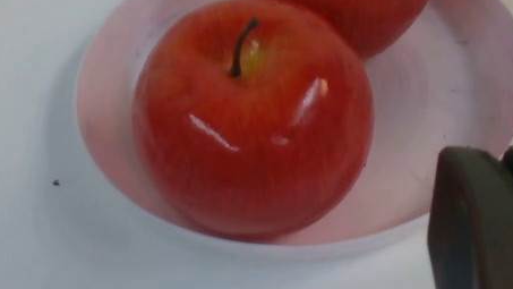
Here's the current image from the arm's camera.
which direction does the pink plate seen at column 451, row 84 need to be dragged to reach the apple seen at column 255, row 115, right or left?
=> left
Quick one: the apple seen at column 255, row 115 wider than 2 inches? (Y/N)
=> Y
